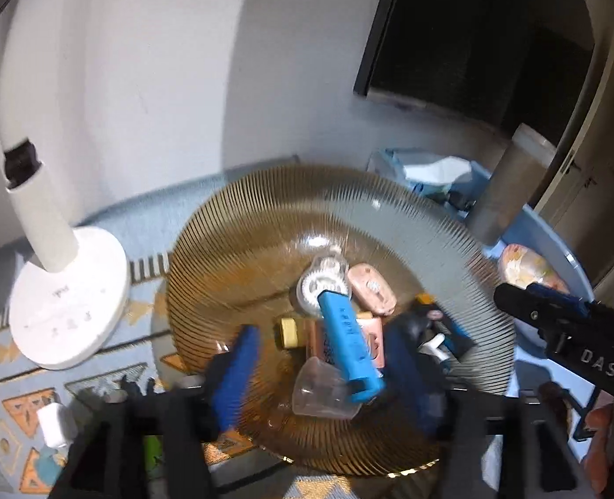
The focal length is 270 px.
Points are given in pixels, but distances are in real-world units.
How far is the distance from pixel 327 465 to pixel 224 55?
332 millimetres

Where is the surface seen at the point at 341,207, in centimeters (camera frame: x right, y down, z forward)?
(3.9, -4.7, 30.2)

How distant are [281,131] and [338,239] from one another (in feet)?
0.50

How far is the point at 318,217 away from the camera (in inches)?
11.75

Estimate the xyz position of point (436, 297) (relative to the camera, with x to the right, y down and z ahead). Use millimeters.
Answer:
(138, 51, 261)

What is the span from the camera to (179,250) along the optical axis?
0.544 feet

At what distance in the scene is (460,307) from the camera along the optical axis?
0.23m

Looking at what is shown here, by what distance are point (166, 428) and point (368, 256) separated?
266 mm

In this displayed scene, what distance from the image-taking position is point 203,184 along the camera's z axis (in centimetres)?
30.9

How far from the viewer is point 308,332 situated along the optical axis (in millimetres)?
196

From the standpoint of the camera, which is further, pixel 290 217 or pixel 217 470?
pixel 290 217

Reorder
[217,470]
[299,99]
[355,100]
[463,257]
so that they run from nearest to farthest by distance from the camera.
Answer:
1. [217,470]
2. [463,257]
3. [299,99]
4. [355,100]

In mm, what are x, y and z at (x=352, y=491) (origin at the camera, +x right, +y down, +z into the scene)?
(29, 168, 130)

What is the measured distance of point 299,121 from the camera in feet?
1.03

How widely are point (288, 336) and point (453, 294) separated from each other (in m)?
0.17

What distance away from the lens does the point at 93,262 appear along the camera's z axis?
7.84 inches

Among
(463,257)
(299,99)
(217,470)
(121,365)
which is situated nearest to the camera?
(217,470)

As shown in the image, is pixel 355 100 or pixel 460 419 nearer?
pixel 460 419

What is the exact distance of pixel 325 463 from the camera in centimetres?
10.3

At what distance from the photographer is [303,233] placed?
28.6cm

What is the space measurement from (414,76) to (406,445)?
299 mm

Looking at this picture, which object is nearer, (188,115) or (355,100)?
(188,115)

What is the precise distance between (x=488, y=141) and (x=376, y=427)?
70.7cm
